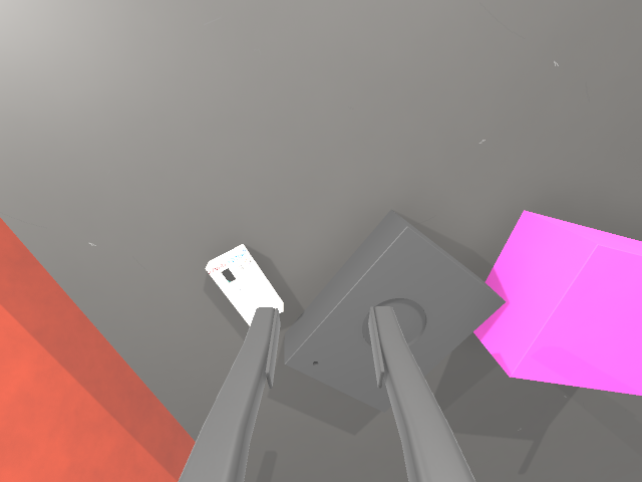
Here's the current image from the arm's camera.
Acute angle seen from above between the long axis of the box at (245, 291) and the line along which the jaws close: 64°
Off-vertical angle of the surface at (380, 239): 0°
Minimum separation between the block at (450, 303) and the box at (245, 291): 0.020 m
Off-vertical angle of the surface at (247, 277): 90°
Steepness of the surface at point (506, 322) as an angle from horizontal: 90°
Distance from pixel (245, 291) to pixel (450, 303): 0.156 m
